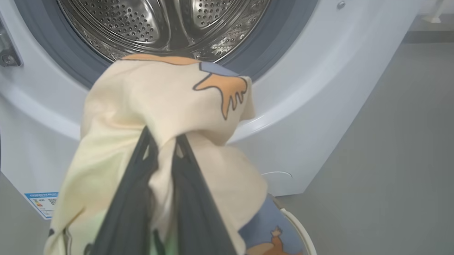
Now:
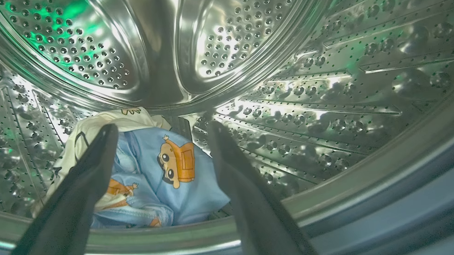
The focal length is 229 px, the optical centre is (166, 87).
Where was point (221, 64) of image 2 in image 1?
[210, 17]
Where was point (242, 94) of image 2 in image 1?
[225, 32]
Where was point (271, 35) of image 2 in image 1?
out of view
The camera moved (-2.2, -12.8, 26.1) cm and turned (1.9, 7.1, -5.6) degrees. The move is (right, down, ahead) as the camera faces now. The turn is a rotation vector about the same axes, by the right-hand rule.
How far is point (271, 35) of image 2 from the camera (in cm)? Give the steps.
In image 1: out of view, so can't triangulate
Depth by eye ≈ 33.2 cm
